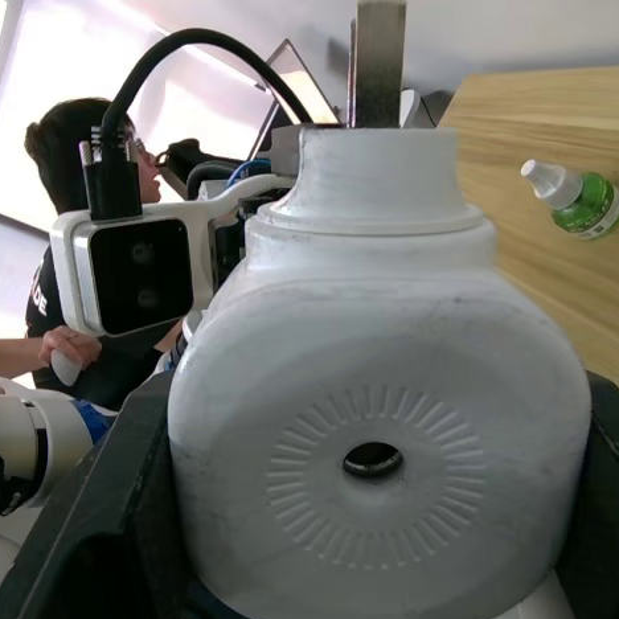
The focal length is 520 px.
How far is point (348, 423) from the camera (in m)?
0.066
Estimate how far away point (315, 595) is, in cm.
7.3
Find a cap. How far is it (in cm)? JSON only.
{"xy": [556, 184], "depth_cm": 36.8}
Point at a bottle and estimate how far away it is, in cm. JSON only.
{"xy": [587, 204], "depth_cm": 37.3}
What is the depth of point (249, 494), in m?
0.069
